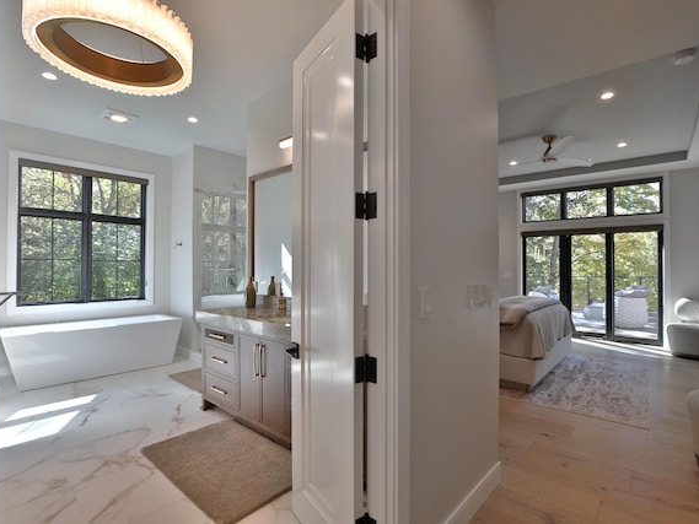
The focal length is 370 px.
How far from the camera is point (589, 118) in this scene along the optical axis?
4.07m

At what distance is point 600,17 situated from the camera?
7.32 feet

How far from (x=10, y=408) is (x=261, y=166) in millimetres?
3099

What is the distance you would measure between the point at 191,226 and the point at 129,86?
111 inches

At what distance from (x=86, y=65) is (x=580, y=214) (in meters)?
7.06

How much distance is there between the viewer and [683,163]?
207 inches

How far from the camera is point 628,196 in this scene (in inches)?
236

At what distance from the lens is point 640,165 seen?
17.8ft

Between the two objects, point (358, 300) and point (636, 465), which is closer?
point (358, 300)

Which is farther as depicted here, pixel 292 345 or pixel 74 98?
pixel 74 98

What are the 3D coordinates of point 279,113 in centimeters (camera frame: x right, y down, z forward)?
(-63, -134, 333)

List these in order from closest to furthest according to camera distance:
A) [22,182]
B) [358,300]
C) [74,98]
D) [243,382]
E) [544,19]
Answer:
[358,300] → [544,19] → [243,382] → [74,98] → [22,182]

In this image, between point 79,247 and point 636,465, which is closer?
point 636,465

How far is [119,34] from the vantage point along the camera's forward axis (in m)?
2.51

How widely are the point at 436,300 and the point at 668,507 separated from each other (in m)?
1.76

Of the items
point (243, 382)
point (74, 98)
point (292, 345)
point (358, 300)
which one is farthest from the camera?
point (74, 98)

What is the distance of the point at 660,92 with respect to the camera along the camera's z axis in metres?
3.41

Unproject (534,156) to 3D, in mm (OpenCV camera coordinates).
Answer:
(2826, -1606, 5522)

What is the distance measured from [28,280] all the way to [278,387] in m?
3.73

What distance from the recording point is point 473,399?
1.85 m

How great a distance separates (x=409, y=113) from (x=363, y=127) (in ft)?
0.61

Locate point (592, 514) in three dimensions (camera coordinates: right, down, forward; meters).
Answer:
(1.24, 1.29, 1.84)

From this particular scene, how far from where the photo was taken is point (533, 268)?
22.9ft
